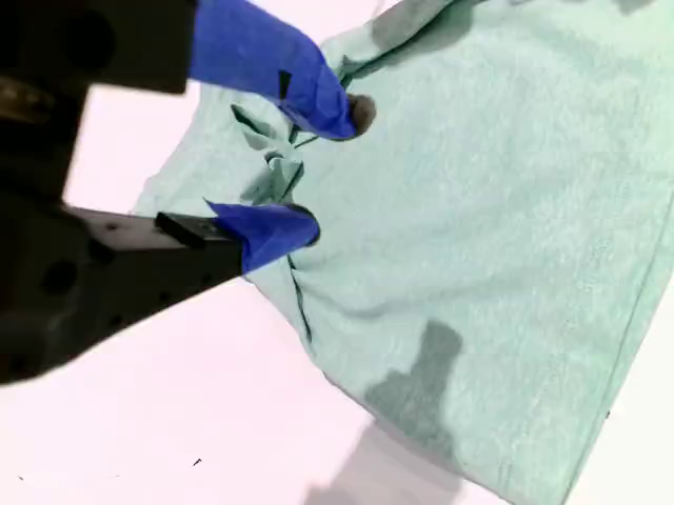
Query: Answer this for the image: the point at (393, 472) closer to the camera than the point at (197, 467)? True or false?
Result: True.
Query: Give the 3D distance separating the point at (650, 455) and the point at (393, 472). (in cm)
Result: 7.9
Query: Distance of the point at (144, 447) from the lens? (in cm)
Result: 23.1
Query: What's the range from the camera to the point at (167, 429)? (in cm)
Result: 22.7
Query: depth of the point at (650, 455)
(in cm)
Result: 12.1
